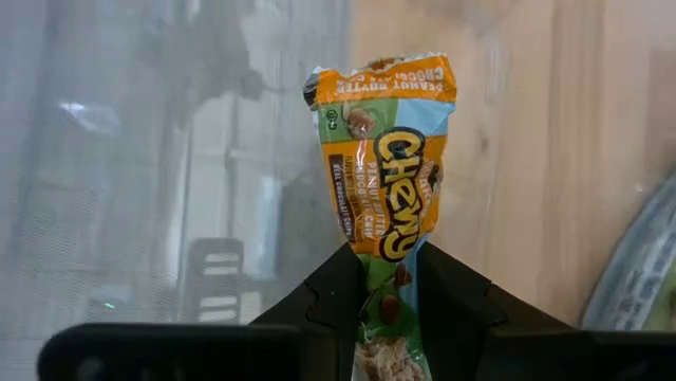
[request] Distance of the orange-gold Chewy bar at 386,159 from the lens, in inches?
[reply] approx. 3.1 in
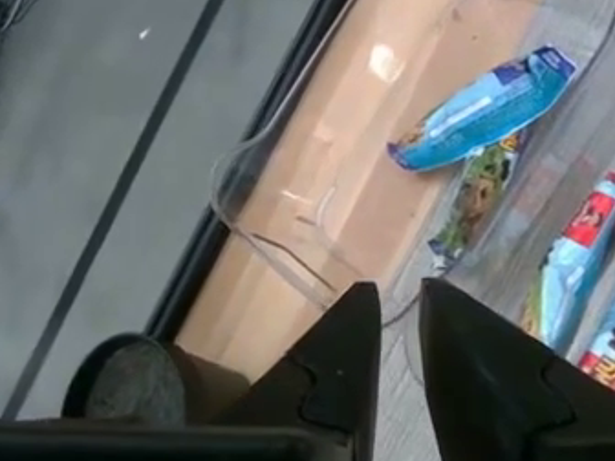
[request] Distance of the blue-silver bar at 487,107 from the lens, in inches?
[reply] approx. 14.5 in
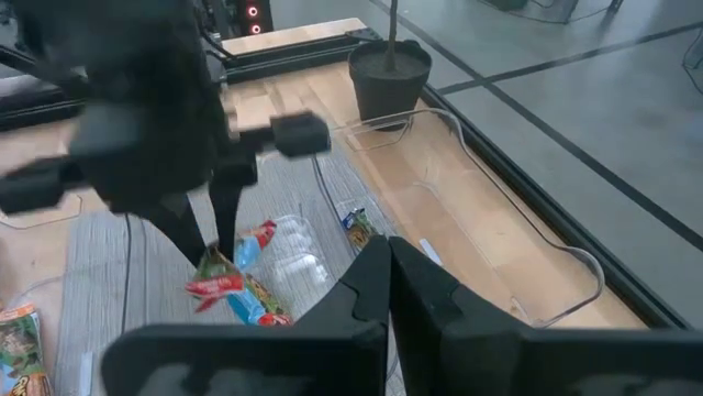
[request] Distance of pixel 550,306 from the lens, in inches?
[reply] approx. 14.3 in
